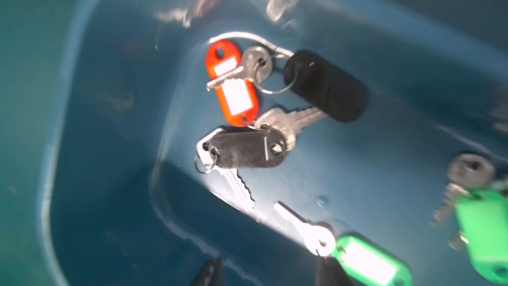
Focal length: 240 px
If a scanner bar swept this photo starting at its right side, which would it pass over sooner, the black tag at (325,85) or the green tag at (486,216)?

The green tag.

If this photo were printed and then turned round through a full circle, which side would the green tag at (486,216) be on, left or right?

Right.

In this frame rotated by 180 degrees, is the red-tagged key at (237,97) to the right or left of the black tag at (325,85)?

Right.

